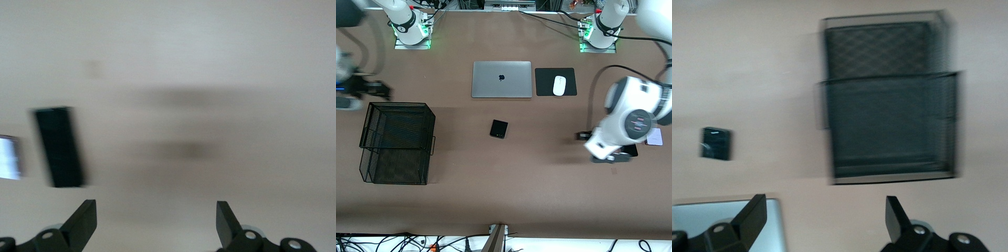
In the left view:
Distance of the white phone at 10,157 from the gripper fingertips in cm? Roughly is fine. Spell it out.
thirty-seven centimetres
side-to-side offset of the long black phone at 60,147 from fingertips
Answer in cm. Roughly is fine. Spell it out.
left by nineteen centimetres
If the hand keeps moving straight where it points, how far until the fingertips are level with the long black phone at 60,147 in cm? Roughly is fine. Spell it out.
twenty-one centimetres
